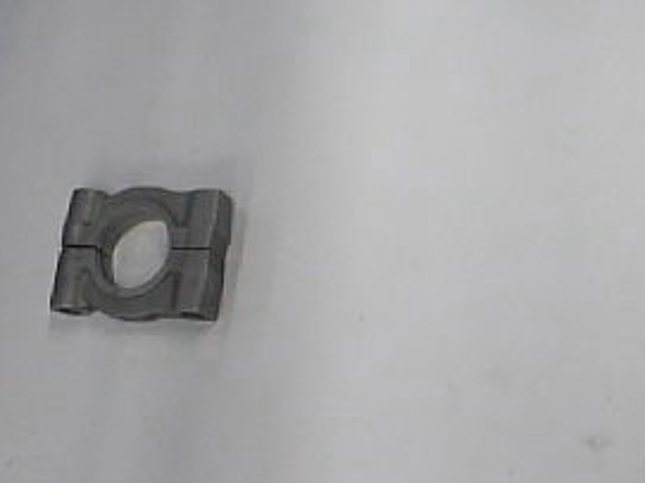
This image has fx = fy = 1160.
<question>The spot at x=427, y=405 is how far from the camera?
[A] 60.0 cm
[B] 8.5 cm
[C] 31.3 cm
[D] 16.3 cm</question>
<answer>C</answer>
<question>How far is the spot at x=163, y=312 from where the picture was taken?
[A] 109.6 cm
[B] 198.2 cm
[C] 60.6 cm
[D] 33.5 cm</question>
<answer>D</answer>
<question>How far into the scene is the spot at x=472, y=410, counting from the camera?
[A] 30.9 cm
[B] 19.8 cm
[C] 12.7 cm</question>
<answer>A</answer>
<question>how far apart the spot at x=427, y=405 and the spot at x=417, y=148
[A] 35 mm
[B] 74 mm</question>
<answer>B</answer>
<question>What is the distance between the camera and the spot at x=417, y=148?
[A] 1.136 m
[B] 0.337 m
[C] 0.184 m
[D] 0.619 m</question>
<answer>B</answer>
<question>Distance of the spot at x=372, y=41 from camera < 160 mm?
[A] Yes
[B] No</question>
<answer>B</answer>
